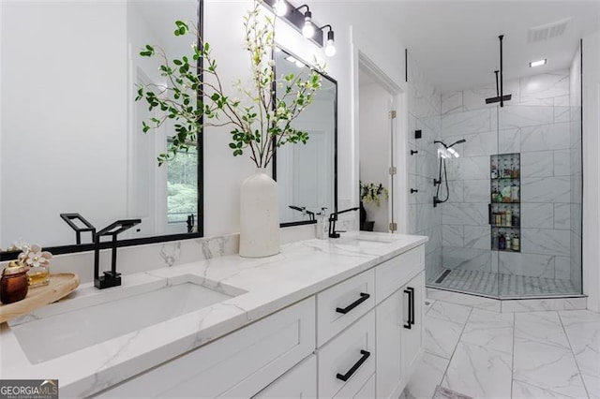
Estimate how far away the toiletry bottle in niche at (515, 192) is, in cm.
375.8
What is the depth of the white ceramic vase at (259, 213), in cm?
117.4
